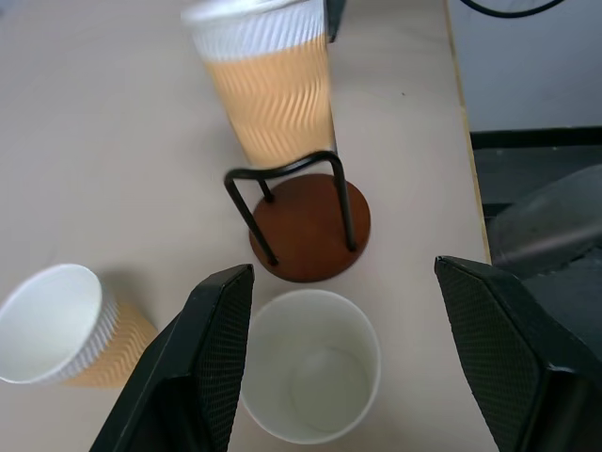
pixel (27, 293) range from camera = 21.9 centimetres
sensor-to-pixel (264, 328) distance = 18.7 centimetres
pixel (275, 286) distance from viewpoint = 28.6 centimetres
pixel (374, 359) depth (from camera) = 18.7 centimetres
pixel (129, 343)/pixel (462, 121) farther from lens = Pixel (462, 121)
